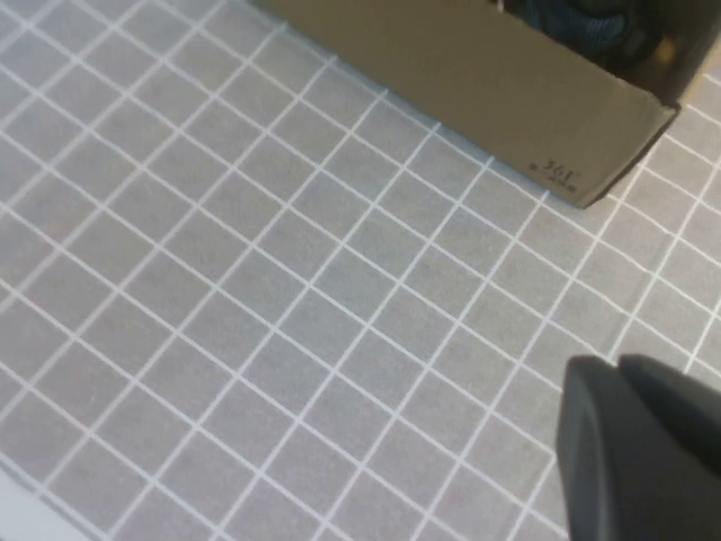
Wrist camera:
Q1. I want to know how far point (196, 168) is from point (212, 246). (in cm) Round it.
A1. 6 centimeters

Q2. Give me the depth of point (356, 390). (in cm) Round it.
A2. 43 centimeters

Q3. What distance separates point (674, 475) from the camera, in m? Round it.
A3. 0.07 meters

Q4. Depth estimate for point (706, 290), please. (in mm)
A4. 489 millimeters

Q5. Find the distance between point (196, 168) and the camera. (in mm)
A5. 482 millimeters

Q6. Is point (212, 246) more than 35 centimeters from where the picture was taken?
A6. yes

